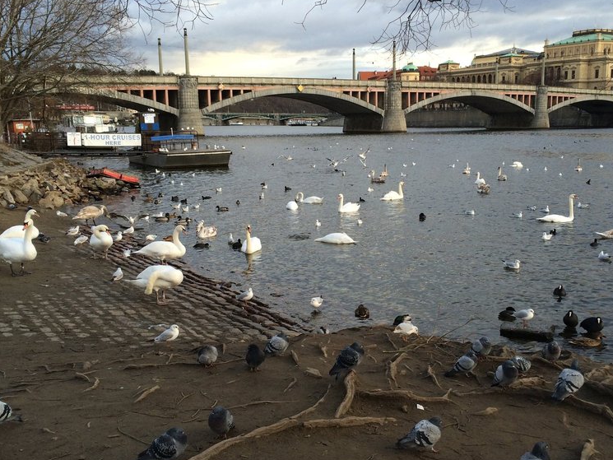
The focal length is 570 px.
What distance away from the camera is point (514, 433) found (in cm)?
547

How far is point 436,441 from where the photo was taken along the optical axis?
16.3 ft

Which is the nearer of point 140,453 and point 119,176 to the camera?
point 140,453

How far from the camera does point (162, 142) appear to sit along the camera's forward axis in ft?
149

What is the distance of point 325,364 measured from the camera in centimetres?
728

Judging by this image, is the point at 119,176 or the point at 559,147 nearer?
the point at 119,176

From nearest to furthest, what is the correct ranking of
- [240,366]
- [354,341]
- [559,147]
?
[240,366] < [354,341] < [559,147]

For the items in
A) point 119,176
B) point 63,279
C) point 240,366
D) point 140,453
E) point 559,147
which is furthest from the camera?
point 559,147

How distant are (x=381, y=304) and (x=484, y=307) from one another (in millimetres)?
2127

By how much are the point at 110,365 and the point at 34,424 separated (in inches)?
68.7

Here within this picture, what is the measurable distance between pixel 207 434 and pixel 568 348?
675cm

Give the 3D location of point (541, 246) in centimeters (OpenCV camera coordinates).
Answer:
(706, 49, 1682)

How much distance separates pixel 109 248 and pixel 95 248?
1.18 metres

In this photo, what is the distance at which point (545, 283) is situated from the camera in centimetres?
1314

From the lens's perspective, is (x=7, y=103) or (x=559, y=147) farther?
(x=559, y=147)

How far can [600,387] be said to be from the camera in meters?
6.39

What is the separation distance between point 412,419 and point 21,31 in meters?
19.1

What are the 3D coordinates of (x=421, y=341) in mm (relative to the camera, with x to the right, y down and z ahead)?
(1755, 1691, 8556)

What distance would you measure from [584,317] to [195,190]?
24.1 metres

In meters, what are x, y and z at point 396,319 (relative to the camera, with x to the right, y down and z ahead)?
(1.63, 1.62, 10.21)

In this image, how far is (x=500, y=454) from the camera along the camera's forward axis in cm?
503

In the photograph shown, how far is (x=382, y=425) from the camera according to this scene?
5496 millimetres

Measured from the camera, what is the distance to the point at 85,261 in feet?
47.7
